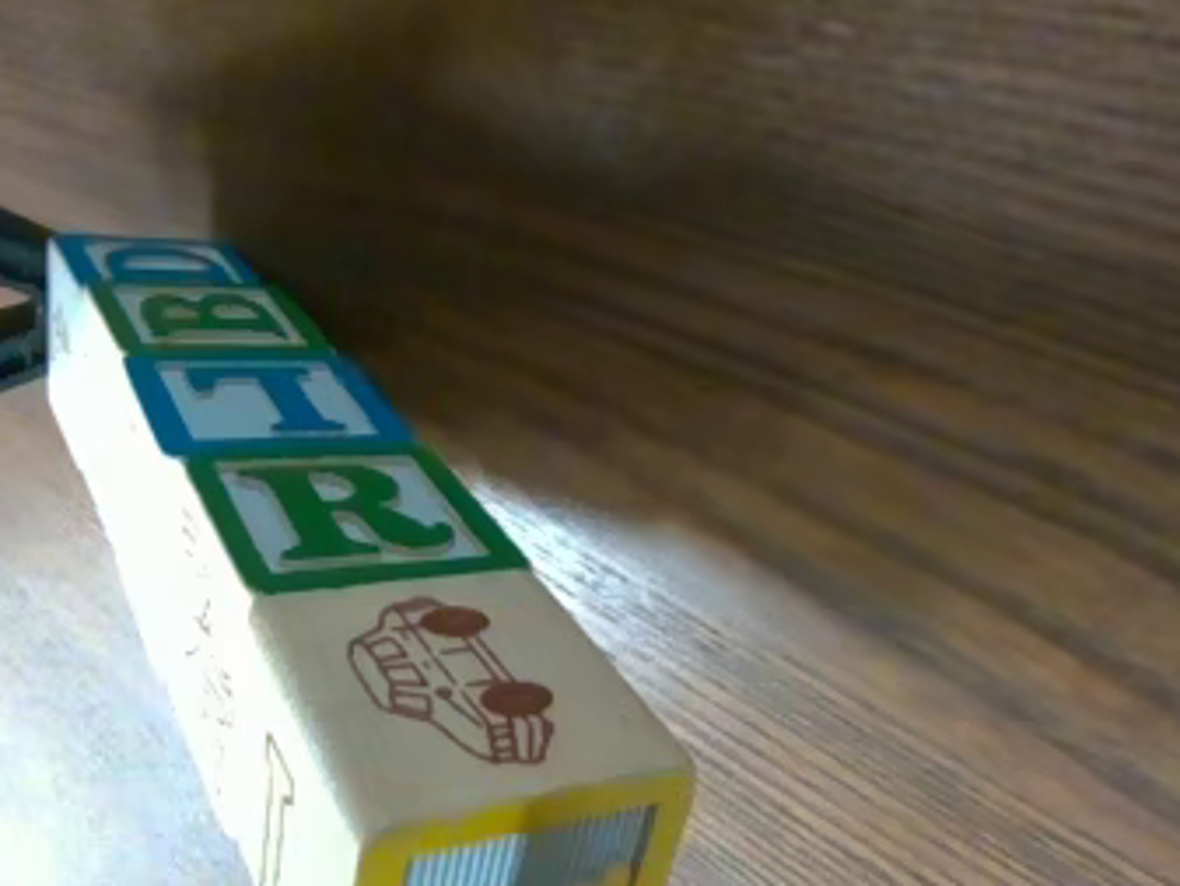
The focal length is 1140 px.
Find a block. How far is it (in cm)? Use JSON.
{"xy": [222, 404], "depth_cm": 13.9}
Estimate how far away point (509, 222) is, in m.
0.155
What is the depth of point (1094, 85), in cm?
10.2
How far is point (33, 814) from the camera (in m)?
0.349
